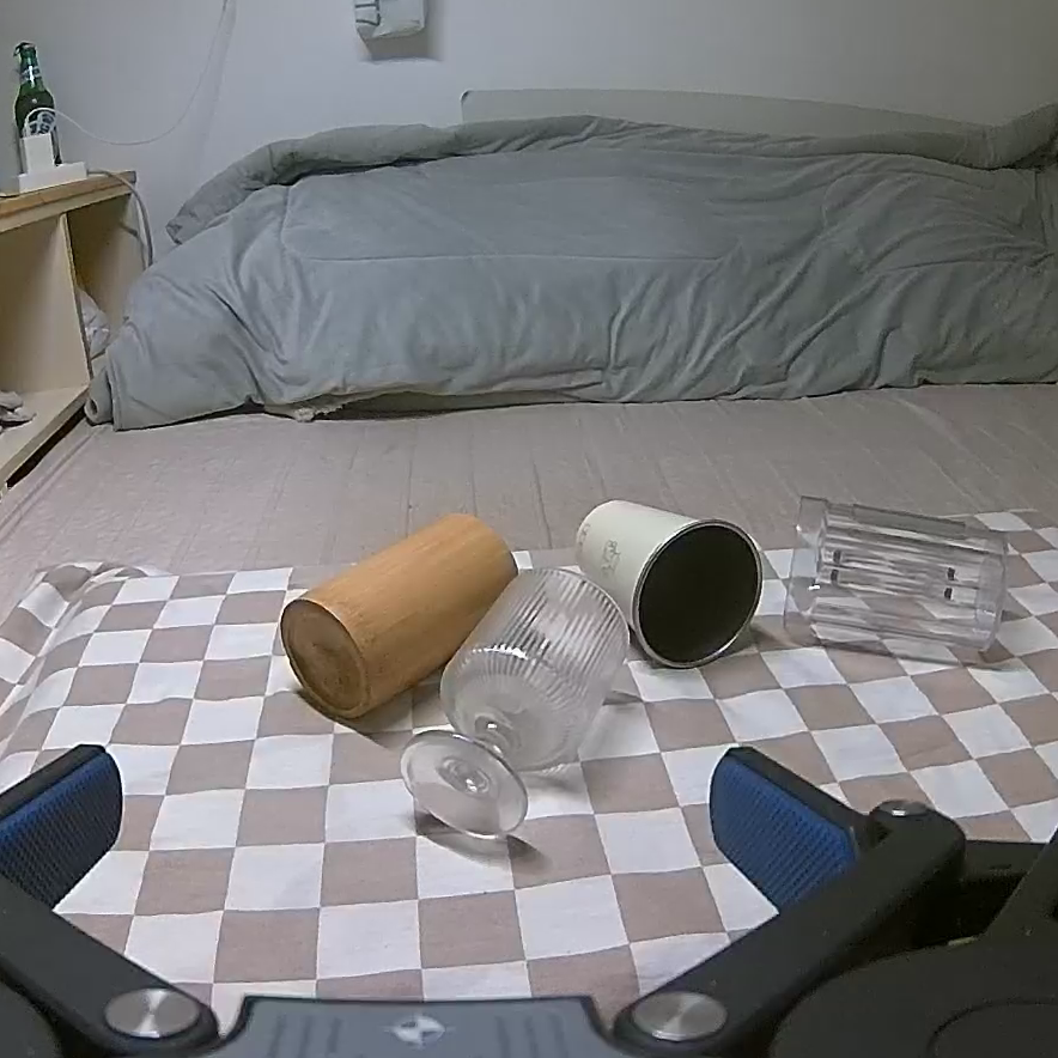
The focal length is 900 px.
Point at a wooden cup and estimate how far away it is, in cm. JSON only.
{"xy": [374, 631], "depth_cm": 43.5}
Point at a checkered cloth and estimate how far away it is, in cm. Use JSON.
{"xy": [274, 857], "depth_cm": 37.2}
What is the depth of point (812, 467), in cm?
90.3
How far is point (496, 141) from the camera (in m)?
1.31
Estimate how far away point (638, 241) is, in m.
1.15
